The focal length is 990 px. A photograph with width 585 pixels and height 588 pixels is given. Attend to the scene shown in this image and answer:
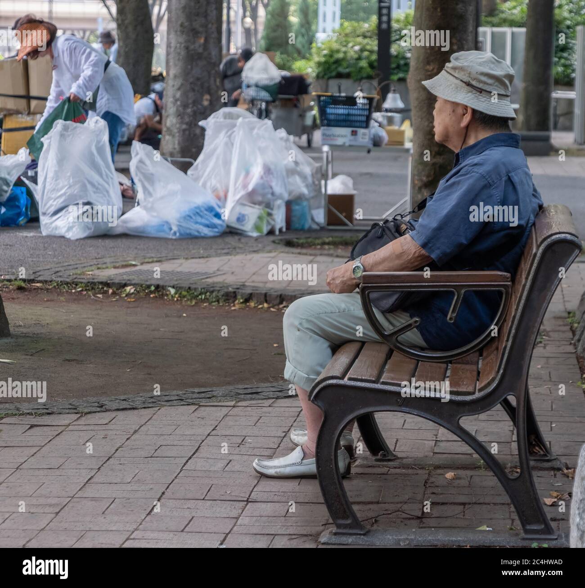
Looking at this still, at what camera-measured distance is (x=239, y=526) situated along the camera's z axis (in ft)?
10.9

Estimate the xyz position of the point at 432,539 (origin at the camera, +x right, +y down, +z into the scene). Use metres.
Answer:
(0.45, 0.78, 3.17)

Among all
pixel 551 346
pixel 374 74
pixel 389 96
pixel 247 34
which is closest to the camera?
pixel 551 346

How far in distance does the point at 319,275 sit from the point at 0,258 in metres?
2.87

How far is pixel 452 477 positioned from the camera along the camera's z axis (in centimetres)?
379

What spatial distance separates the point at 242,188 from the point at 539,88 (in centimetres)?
1100

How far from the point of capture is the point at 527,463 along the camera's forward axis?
10.1 ft

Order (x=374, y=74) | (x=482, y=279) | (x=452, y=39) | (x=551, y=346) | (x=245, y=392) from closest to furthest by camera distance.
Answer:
(x=482, y=279), (x=245, y=392), (x=551, y=346), (x=452, y=39), (x=374, y=74)

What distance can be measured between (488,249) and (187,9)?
8.93m

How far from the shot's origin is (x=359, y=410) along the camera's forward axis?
3.15 meters

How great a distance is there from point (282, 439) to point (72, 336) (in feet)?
7.84

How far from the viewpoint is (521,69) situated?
25.8m

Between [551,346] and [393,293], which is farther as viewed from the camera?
[551,346]

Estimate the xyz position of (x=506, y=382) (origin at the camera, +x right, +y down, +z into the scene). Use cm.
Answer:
(67, 28, 310)

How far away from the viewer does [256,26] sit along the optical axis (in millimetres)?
68688

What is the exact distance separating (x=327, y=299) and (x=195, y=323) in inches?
125

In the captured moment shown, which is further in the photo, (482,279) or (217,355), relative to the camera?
(217,355)

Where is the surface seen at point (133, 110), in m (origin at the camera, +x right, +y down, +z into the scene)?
(-1.86, -2.14, 11.57)

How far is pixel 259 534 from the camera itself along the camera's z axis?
325 cm

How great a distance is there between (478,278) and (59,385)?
2.68 meters

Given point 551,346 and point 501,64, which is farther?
point 551,346

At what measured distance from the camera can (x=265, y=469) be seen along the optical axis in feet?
12.4

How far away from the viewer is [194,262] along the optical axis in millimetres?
8438
